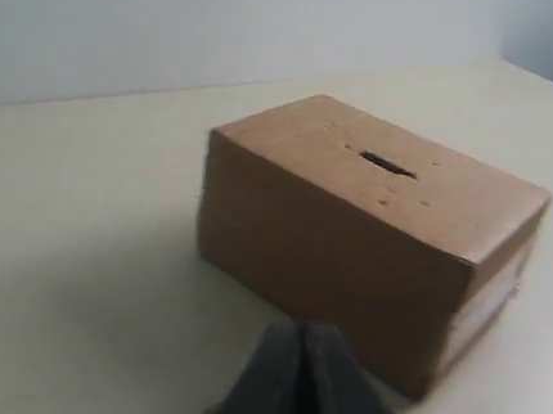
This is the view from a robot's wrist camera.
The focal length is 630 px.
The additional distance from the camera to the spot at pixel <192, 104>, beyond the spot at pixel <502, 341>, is 10.8 inches.
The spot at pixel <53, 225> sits 19.1 inches from the camera.
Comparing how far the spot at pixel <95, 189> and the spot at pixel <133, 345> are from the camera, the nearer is the spot at pixel <133, 345>.
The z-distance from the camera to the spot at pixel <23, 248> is 18.0 inches.
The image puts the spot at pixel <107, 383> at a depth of 14.3 inches.
